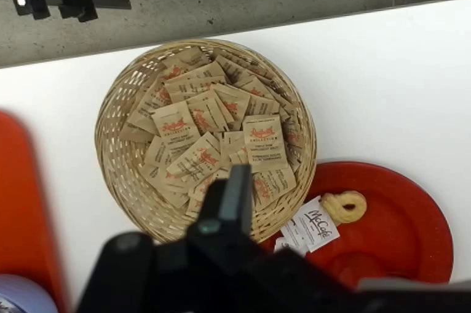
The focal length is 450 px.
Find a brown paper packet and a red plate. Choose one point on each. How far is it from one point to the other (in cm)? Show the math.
Brown paper packet: pixel (261, 127), depth ≈ 50.5 cm
Red plate: pixel (393, 244), depth ≈ 56.9 cm
Difference in the image plane ≈ 21.9 cm
Depth difference = 56.9 - 50.5 = 6.4 cm
Straight-line distance = sqrt(difference in the image plane^2 + depth difference^2) = sqrt(21.9^2 + 6.4^2) = 22.8 cm
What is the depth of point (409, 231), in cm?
56.3
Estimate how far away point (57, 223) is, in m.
0.616
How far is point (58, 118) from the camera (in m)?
0.575
